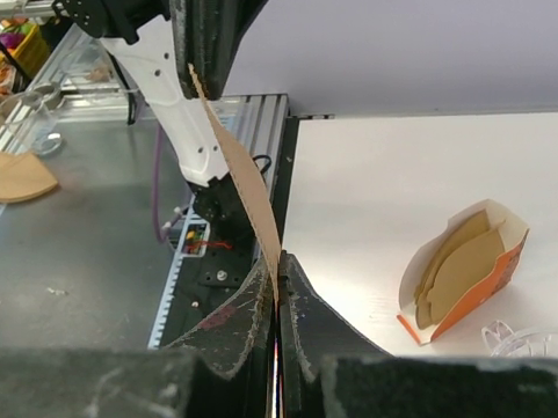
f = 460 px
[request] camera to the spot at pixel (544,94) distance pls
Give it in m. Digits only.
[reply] 0.78
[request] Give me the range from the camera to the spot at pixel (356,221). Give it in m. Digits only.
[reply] 0.67
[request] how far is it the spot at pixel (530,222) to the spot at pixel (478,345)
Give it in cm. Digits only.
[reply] 20
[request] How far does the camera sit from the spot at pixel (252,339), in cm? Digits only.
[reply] 8
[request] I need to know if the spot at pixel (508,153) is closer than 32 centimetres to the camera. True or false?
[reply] false
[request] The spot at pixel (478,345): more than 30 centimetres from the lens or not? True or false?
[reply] true
